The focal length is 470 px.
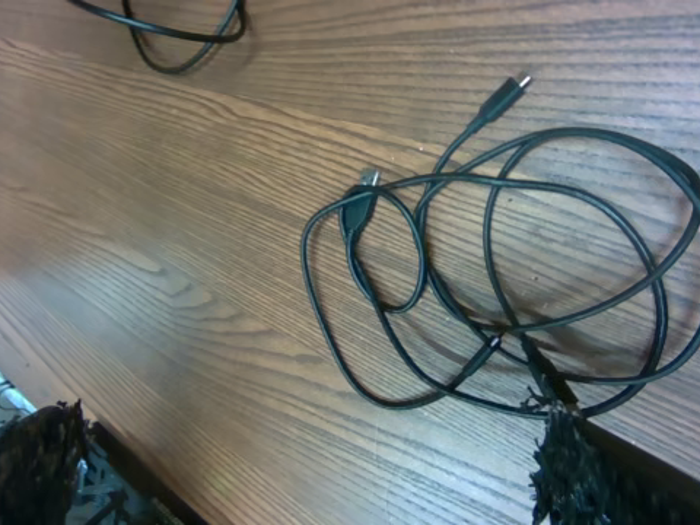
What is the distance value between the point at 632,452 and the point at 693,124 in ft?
0.700

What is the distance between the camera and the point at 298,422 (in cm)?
36.0

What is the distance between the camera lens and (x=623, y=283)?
24.9 centimetres

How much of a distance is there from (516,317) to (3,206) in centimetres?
62.5

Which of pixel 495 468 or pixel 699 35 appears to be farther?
pixel 495 468

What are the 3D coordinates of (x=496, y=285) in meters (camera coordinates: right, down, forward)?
(0.083, 0.013, 0.277)

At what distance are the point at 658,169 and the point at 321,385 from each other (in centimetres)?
24.3

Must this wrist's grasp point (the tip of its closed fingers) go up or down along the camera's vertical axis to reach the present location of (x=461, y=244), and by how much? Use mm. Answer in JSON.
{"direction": "up", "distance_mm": 45}

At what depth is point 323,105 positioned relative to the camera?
0.328 meters

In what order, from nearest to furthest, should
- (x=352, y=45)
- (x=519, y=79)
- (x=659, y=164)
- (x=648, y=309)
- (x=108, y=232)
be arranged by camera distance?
(x=659, y=164) → (x=648, y=309) → (x=519, y=79) → (x=352, y=45) → (x=108, y=232)

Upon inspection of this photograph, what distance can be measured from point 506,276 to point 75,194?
0.448 m

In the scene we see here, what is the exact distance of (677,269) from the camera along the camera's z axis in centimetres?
23.7

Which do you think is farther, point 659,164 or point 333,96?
point 333,96

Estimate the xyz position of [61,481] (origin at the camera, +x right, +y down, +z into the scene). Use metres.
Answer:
(-0.053, 0.041, 0.083)

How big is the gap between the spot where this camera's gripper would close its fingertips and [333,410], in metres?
0.259

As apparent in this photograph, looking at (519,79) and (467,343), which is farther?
(467,343)

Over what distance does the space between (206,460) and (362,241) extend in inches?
9.99

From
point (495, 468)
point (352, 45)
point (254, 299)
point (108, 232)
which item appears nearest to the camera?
point (495, 468)

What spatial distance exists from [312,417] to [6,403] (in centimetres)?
284.1

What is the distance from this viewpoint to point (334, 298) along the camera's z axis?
335 millimetres

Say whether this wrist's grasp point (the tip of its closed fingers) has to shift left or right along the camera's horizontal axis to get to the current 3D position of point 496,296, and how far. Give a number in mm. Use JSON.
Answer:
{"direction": "right", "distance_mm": 90}

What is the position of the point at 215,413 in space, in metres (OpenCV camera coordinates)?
(-0.118, 0.132, 0.405)

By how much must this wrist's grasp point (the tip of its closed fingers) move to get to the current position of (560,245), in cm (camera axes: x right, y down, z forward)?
(11.9, -4.3, 16.7)

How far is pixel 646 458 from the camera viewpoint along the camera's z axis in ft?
0.249

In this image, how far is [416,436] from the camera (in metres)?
0.312

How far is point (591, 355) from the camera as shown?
0.258 metres

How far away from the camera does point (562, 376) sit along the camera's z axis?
257 mm
